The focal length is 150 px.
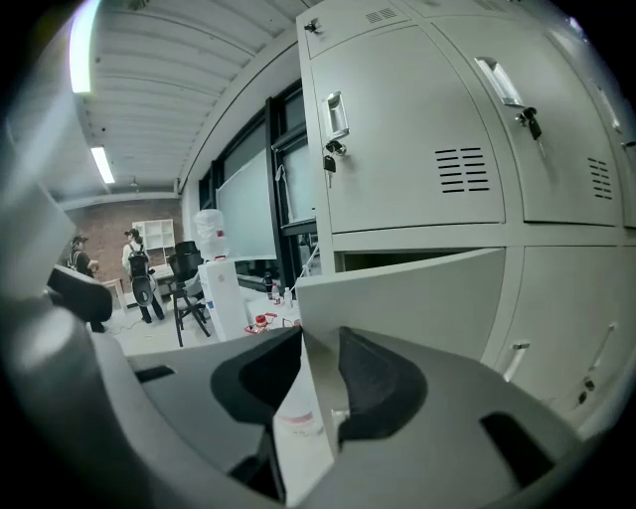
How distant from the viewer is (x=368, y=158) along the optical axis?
202mm

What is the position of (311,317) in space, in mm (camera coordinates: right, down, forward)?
(-7, 46, 105)

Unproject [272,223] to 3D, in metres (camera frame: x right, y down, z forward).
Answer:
(-0.451, -0.306, 1.371)

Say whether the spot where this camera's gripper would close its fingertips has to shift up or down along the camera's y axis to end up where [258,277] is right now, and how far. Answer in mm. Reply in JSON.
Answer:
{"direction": "down", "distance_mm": 252}

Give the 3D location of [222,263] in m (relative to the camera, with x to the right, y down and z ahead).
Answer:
(-0.879, 0.075, 1.207)

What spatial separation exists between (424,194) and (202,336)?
228.4cm

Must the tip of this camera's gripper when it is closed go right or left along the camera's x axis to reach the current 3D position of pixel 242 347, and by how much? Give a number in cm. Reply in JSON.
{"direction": "left", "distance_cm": 3.1}

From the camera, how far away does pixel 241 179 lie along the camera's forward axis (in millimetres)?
1750

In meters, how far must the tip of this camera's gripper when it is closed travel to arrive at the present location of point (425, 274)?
0.100

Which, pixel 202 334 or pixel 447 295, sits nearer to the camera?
pixel 447 295

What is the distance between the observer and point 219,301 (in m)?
1.167

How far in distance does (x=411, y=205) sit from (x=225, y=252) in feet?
4.925

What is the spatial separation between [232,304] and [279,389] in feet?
4.904

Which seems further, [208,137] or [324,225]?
[208,137]

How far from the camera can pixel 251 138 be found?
1594 mm

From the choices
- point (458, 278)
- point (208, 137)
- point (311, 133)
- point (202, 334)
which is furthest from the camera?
point (208, 137)

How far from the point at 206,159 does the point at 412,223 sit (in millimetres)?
3416

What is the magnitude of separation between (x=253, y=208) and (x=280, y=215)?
0.552m

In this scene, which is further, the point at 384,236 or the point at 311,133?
the point at 311,133

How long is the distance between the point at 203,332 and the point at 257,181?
198.6 centimetres

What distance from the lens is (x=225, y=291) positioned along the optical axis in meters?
1.220

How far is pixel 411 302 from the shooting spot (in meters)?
0.108

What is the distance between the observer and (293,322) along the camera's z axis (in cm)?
82.7

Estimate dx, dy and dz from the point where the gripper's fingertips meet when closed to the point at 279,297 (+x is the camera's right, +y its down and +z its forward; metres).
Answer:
(-0.369, 0.337, 1.231)

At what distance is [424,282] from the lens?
10.8 cm

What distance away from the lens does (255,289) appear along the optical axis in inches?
74.35

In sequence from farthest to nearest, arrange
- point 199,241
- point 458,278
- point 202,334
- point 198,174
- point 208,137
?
point 198,174
point 208,137
point 202,334
point 199,241
point 458,278
